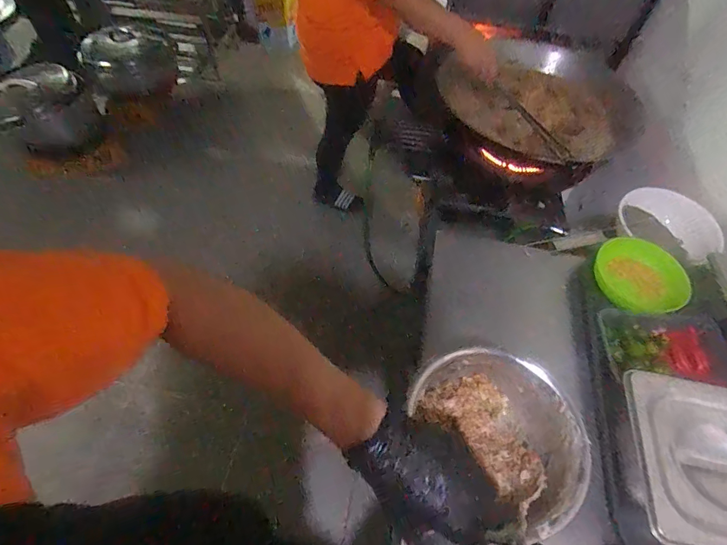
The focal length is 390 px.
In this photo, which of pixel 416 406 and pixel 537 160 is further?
pixel 537 160

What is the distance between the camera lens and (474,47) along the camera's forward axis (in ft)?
3.431

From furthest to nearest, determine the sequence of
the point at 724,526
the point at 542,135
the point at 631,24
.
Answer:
the point at 631,24 > the point at 542,135 > the point at 724,526

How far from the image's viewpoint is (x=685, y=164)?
1.146 meters

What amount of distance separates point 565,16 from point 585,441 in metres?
1.598

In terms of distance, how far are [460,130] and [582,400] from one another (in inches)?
35.78

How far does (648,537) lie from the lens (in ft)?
1.360

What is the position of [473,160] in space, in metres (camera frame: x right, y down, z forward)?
(0.354, -0.361, 1.256)

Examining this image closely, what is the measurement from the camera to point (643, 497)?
1.299ft

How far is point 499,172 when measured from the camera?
1242mm

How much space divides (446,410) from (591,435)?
221 millimetres

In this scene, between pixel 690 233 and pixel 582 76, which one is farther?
pixel 582 76

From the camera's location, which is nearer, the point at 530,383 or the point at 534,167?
the point at 530,383

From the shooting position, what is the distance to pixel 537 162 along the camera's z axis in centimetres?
118.9

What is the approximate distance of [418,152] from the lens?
1.275 metres

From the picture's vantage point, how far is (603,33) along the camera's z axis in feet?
4.759

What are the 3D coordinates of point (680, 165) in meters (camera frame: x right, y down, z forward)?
(0.931, -0.315, 1.151)

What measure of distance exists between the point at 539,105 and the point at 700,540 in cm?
120.2

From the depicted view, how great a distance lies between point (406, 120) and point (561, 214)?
57.9 centimetres

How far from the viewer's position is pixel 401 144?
1.264 meters

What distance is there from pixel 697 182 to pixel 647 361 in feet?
3.120

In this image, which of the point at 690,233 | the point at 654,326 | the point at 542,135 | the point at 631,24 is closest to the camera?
the point at 654,326

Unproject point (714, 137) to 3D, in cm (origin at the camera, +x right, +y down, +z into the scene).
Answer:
(103.9, -40.0, 115.7)
